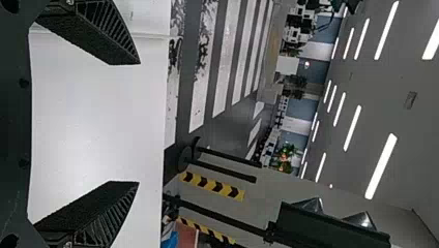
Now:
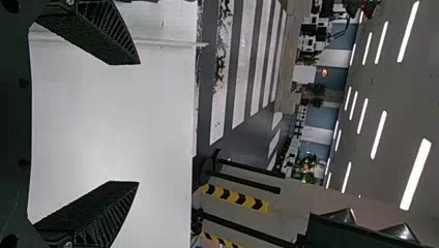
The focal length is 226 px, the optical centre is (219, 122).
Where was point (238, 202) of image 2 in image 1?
[215, 189]
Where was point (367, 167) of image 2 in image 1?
[339, 159]
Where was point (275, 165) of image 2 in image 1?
[255, 154]
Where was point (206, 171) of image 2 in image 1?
[184, 158]
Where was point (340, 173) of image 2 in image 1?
[315, 163]
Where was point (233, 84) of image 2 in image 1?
[215, 72]
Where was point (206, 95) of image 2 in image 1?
[187, 82]
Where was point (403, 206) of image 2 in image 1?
[367, 195]
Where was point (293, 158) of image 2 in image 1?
[272, 147]
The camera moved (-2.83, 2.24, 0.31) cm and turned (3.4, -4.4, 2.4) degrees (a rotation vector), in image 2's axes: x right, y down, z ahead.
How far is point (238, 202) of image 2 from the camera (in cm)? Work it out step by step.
Same point in image 1: (215, 189)
Lens distortion: small
With the camera's turn undone = (215, 189) rotated by (-3.4, 4.4, -2.4) degrees = (236, 204)
Parallax in x = 236 - 238 = -2 px, too small to triangulate
Depth by eye: about 247.9 cm
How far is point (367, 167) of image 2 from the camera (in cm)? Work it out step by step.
Same point in image 1: (339, 159)
Lens distortion: small
With the camera's turn undone = (339, 159) rotated by (-3.4, 4.4, -2.4) degrees = (366, 169)
Parallax in y = 169 - 167 = 2 px, too small to triangulate
Depth by eye: about 589.7 cm
